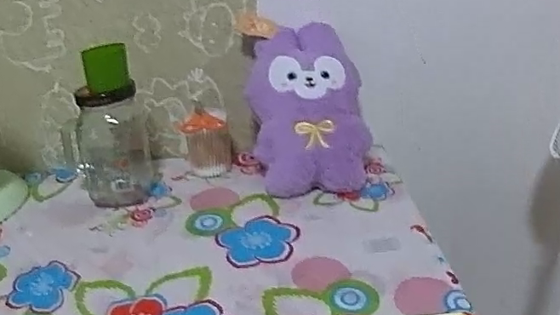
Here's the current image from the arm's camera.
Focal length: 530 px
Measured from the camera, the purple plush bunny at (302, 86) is 58.5 cm away.
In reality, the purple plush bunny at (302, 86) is 11.9 cm wide.
